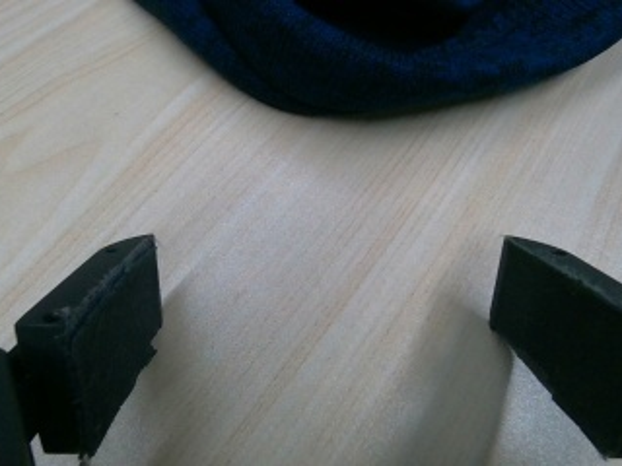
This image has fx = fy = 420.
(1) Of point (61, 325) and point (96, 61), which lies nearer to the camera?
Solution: Point (61, 325)
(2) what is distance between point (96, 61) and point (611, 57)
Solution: Approximately 20.0 centimetres
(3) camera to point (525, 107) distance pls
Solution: Approximately 15.6 centimetres
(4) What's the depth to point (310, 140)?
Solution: Approximately 14.5 centimetres
